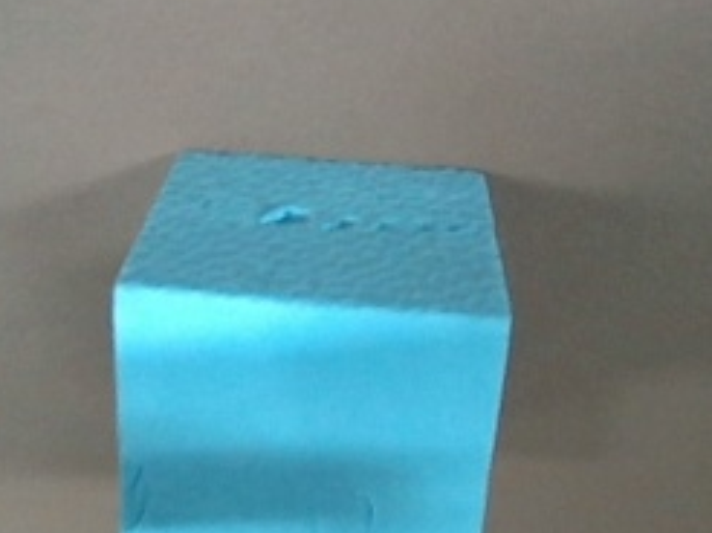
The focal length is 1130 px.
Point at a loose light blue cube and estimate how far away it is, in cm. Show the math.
Location: (314, 418)
Endpoints: (116, 377), (500, 407)
Span in the image = √((500 − 116)² + (407 − 377)²) = 385 px
Actual span ≈ 5.9 cm
Depth = focal length × actual span ÷ span in the image = 1130 × 5.9 ÷ 385 = 17.3 cm
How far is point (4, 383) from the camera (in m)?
0.24
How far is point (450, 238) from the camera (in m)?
0.19
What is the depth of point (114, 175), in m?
0.22
